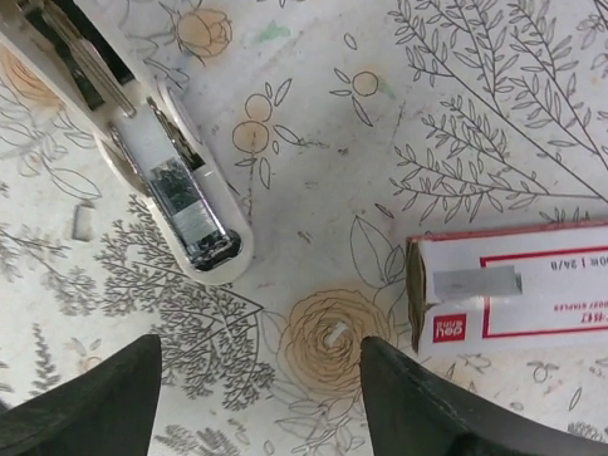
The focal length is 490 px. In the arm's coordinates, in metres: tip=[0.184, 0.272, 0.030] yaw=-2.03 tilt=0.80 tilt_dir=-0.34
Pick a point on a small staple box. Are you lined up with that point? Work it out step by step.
Small staple box: pixel (549, 285)
Going straight down, the gripper lands at: (269, 333)
Error right in the picture ≈ 0.086 m
Error up in the picture ≈ 0.019 m
Picture right, in the arm's axes = (cos(yaw), sin(yaw)) = (cos(-2.03), sin(-2.03)) = (-0.443, -0.896)
Picture up, in the arm's axes = (-sin(yaw), cos(yaw)) = (0.896, -0.443)
Move = error right × picture right + error up × picture up = 0.086 × (-0.443, -0.896) + 0.019 × (0.896, -0.443) = (-0.021, -0.085) m
Goal = tip + move = (0.184, 0.272) + (-0.021, -0.085) = (0.163, 0.187) m
Distance to move = √((-0.021)² + (-0.085)²) = 0.088 m
Lined up (within 0.02 m)? 0.088 ≥ 0.02, so no
